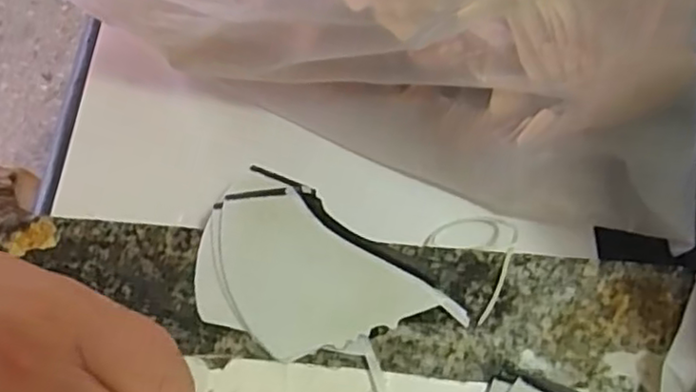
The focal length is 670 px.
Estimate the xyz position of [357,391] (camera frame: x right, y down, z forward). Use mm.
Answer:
(3, 76, 260)

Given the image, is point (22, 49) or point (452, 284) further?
point (22, 49)

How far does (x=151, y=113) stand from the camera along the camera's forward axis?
14.01 inches

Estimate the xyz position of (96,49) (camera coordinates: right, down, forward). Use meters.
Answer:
(-0.129, -0.075, 0.346)

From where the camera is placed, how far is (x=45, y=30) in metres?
1.30

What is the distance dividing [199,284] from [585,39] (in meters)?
0.19

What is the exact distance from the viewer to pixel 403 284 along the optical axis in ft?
0.89

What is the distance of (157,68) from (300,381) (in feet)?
0.60

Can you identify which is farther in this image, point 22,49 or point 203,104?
point 22,49

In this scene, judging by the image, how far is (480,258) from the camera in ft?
0.94

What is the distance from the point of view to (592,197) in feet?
1.01

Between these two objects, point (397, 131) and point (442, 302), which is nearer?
point (442, 302)

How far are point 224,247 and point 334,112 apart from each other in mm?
94

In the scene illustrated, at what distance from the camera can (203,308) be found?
0.27 metres

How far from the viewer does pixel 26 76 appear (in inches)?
48.59

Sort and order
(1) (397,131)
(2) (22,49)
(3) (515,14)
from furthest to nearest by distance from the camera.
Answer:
1. (2) (22,49)
2. (1) (397,131)
3. (3) (515,14)

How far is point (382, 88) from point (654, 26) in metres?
0.12

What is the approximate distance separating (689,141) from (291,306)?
20.1cm

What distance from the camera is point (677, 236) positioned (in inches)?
11.75

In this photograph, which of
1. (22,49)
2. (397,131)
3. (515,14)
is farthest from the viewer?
(22,49)

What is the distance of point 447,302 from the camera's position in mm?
272

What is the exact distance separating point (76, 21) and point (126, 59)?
1099mm

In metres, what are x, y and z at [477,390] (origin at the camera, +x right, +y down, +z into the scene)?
(0.050, 0.075, 0.261)
